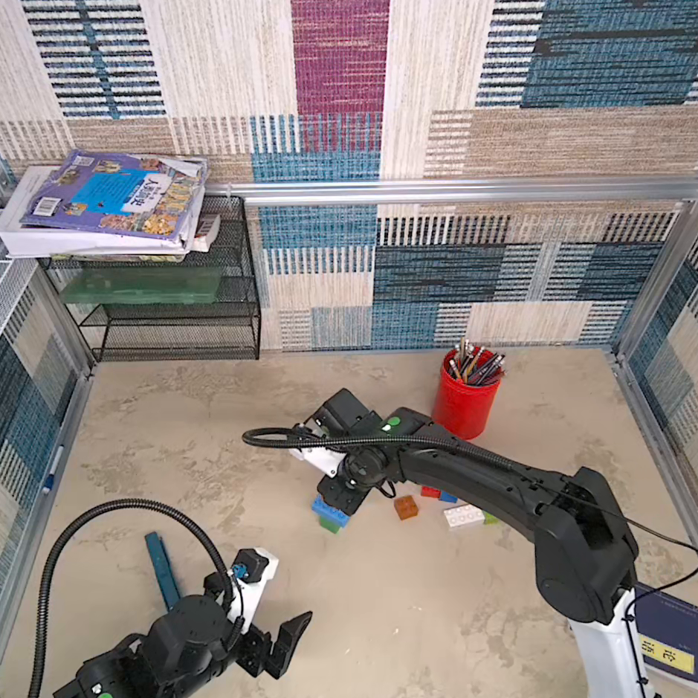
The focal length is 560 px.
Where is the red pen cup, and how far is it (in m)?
(468, 380), 1.046 m
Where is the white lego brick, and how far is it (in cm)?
(463, 515), 96.2 cm
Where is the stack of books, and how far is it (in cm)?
(91, 206), 80.8 cm
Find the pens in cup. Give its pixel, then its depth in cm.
(476, 365), 103.8 cm
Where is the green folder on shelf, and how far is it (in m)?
(76, 285), 1.009 m
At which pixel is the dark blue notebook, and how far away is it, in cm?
(671, 635), 84.7 cm
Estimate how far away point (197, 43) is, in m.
0.790
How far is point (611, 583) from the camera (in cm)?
54.3
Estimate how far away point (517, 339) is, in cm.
126.8
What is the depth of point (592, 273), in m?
1.132
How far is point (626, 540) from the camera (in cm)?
55.8
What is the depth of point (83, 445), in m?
1.099
